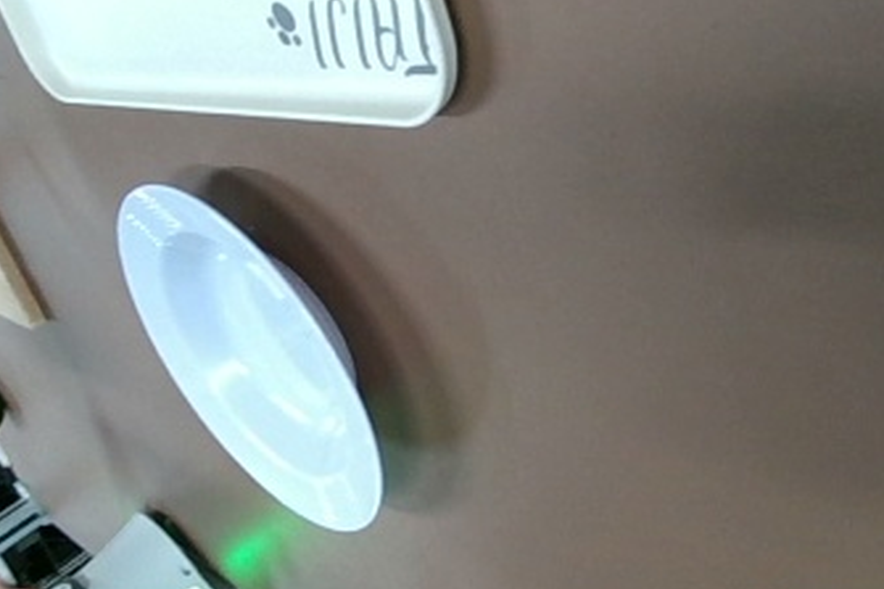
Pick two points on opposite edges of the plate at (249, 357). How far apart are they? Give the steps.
True size ~ 21.4 cm
Opposite edges: (133, 190), (376, 516)
Apparent size = sqrt((376 - 133)**2 + (516 - 190)**2) = 407 px
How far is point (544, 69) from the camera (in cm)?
33.6
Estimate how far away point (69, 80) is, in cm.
59.7
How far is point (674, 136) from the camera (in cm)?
31.1
